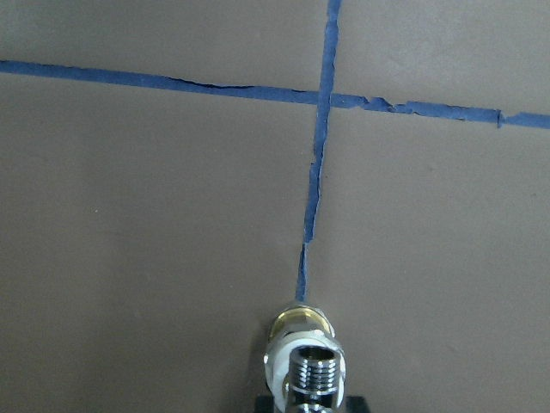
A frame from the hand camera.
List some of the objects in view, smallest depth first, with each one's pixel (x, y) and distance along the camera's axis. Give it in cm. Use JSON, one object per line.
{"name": "blue tape", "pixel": [539, 120], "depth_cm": 28.4}
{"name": "blue tape", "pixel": [438, 110], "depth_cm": 28.7}
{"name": "blue tape", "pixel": [326, 83], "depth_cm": 29.1}
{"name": "blue tape", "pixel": [142, 80], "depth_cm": 29.7}

